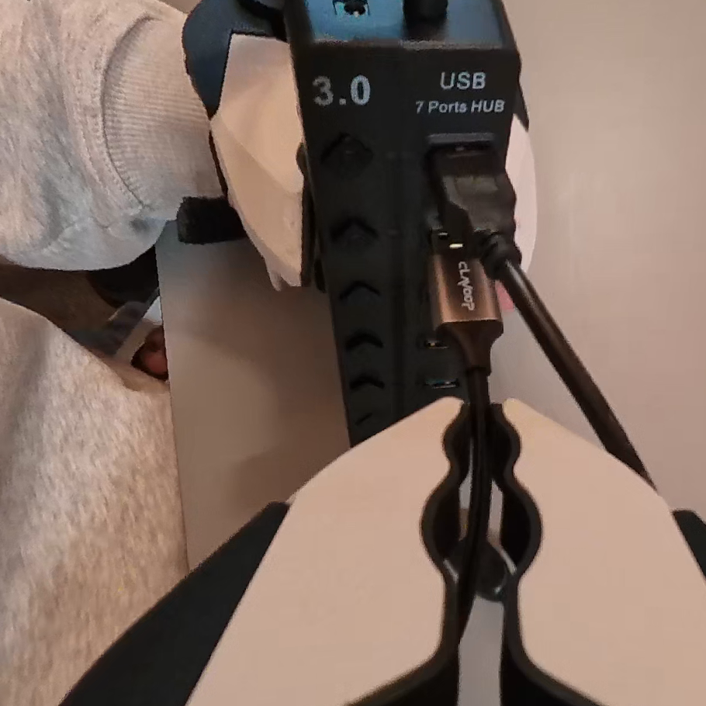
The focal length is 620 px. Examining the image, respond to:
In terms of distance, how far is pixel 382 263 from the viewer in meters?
0.168

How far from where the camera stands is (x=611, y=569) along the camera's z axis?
0.076 meters

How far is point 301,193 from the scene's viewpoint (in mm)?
173

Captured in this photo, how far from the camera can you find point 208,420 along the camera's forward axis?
318 millimetres

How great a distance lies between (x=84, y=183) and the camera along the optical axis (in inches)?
13.36

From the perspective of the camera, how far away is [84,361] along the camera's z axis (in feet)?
1.155

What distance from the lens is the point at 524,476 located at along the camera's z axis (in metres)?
0.098

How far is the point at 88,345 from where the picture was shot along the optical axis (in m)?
0.388
